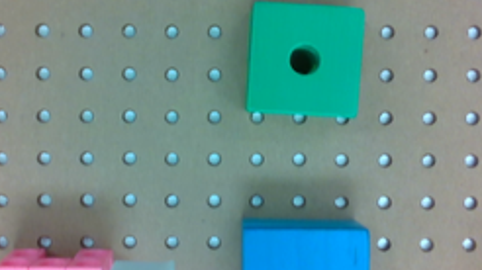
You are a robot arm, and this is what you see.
From the look of it, the green block at column 304, row 45 is 32.7 centimetres from the camera.
To grasp the green block at column 304, row 45, the gripper must open about 6.0 centimetres.
